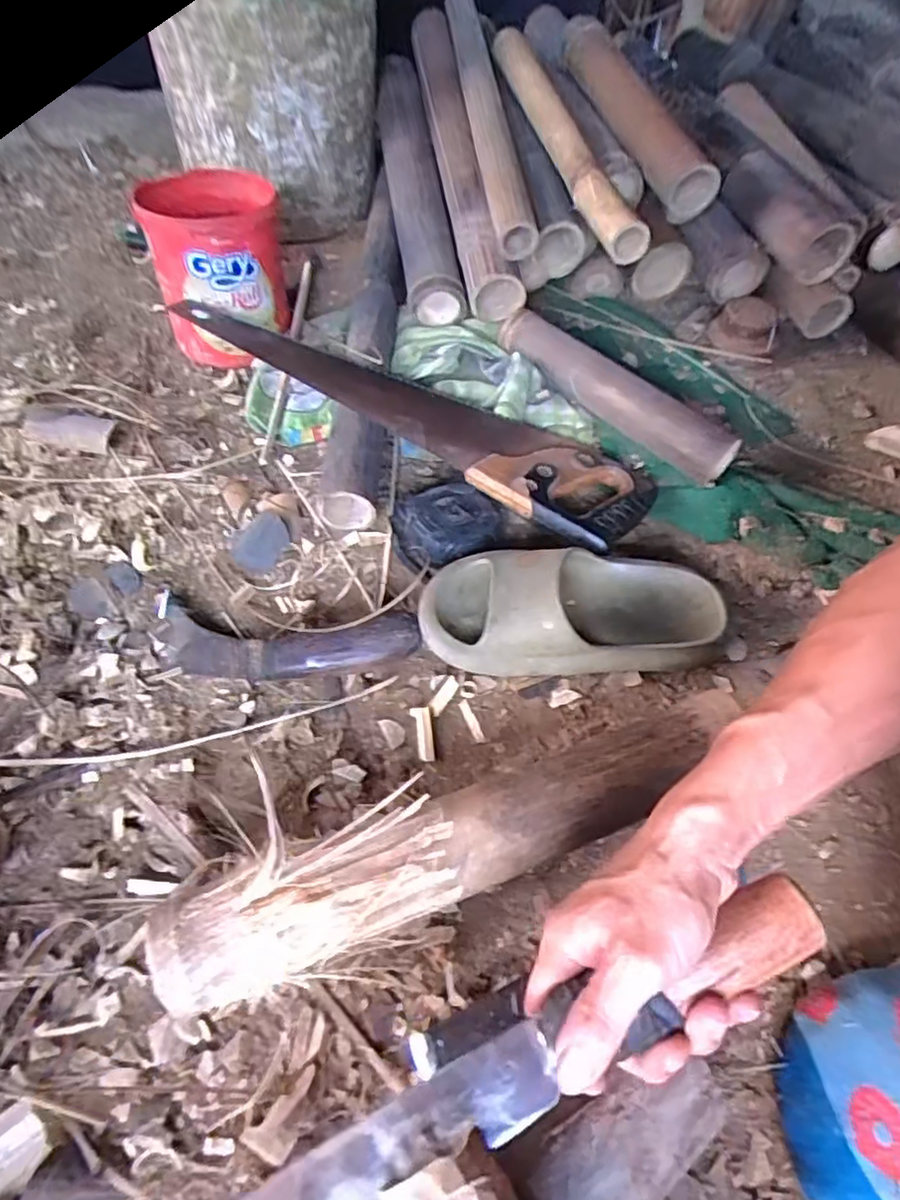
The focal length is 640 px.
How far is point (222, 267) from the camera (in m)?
0.622
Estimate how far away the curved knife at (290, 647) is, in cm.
51.1
